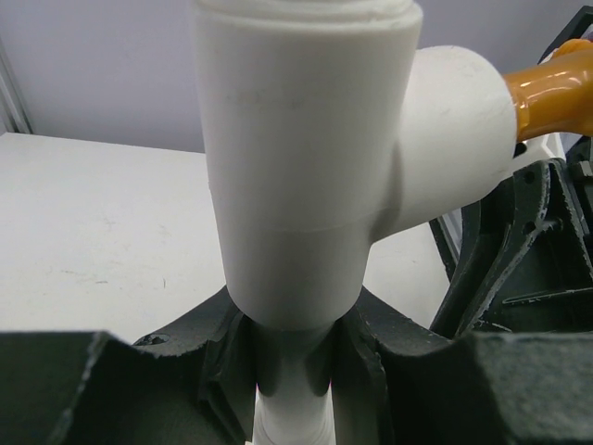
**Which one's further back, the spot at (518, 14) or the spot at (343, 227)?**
the spot at (518, 14)

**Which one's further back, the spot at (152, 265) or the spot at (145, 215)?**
the spot at (145, 215)

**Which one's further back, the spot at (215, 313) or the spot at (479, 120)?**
the spot at (215, 313)

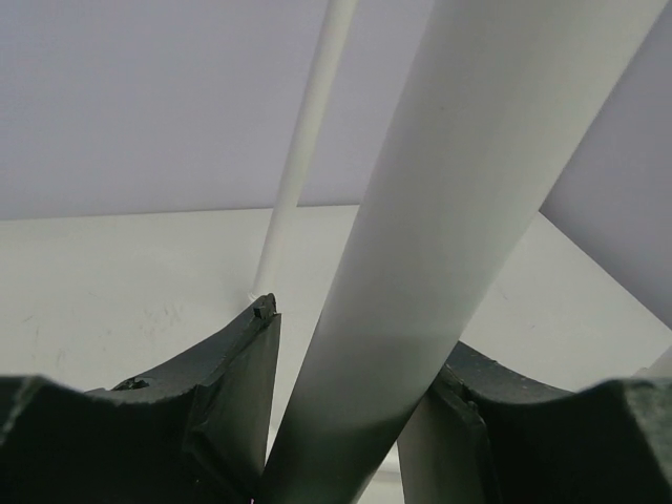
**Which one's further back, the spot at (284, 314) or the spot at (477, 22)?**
the spot at (284, 314)

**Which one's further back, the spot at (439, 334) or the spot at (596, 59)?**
the spot at (439, 334)

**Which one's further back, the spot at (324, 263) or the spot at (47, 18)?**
the spot at (324, 263)

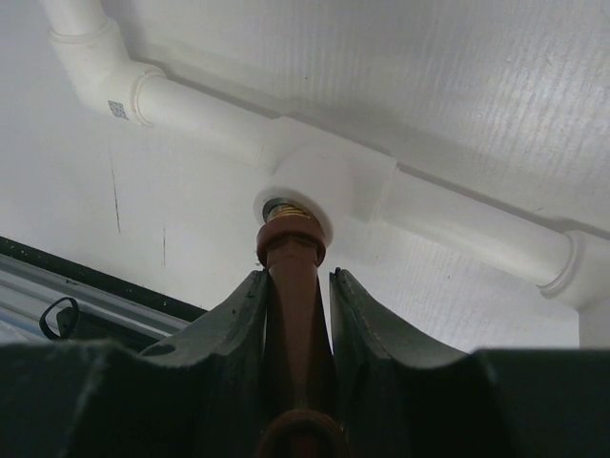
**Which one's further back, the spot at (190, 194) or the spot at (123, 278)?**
the spot at (123, 278)

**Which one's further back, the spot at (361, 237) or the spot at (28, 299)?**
the spot at (28, 299)

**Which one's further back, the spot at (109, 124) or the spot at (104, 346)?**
the spot at (109, 124)

